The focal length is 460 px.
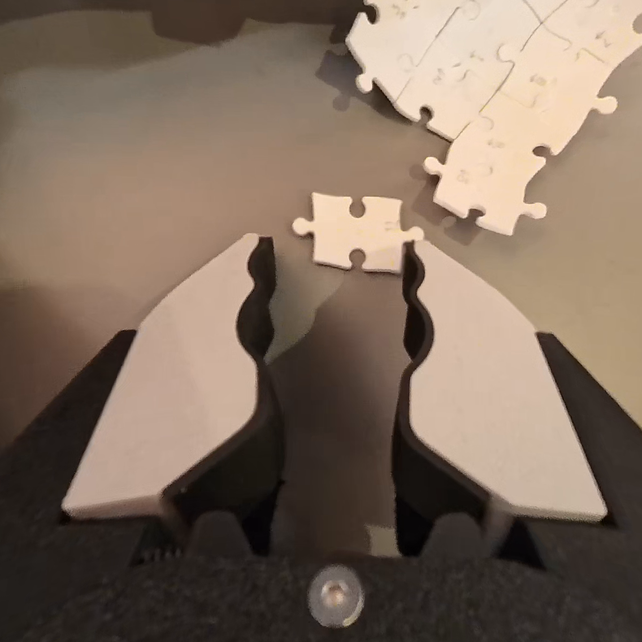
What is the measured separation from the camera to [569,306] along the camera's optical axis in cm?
14.9

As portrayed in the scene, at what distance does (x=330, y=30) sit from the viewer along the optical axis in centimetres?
15.5

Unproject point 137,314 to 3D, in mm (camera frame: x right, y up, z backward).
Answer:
(-58, 4, -148)

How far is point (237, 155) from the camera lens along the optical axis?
15.1cm

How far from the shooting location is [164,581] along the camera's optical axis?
54 millimetres

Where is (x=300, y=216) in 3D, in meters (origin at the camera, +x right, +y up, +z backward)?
(-0.007, 0.036, -0.150)

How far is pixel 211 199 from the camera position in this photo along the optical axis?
15.0 centimetres

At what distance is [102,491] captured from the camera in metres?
0.067

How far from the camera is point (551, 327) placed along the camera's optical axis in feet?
0.486

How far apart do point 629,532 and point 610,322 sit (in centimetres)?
10.8

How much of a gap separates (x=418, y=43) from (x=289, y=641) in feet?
0.529

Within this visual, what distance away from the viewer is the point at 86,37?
6.03 inches

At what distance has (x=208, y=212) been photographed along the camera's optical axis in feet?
0.492

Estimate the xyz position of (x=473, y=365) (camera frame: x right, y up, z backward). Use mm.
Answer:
(28, -8, -84)
